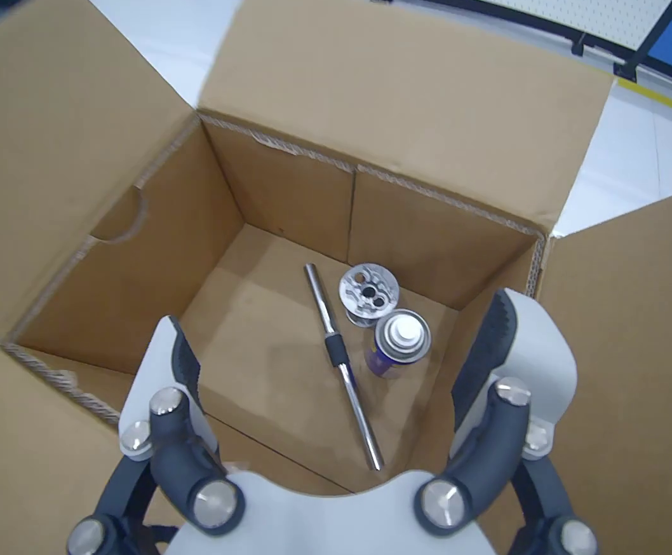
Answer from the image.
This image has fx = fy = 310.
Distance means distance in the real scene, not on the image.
The estimated distance from point <667, 434> to point <140, 322> is 36.3 centimeters.
The camera's distance to point <76, 205> is greater than its distance to point <176, 475> by 14.6 centimeters.
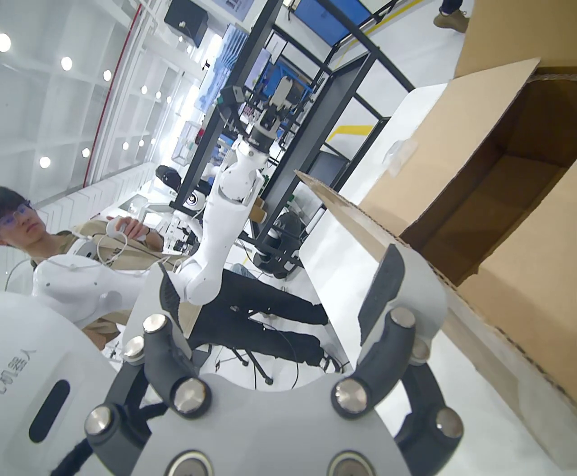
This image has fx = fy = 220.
The estimated distance from point <275, 45> to point <279, 314> is 330.2 centimeters.
The camera's distance to point <279, 314> is greater than its distance to point <510, 157> by 98.6 centimeters.
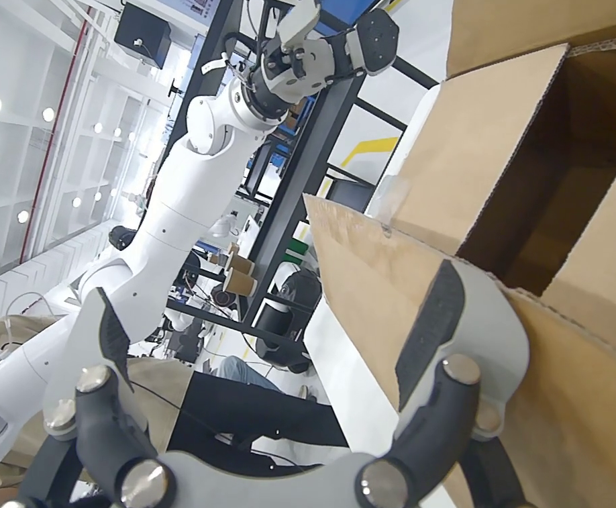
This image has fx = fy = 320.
The estimated distance from point <74, 462> to point <15, 11> is 454.2 centimeters.
The camera's distance to point <542, 35> is greater than its distance to point <584, 414> by 11.9 centimeters.
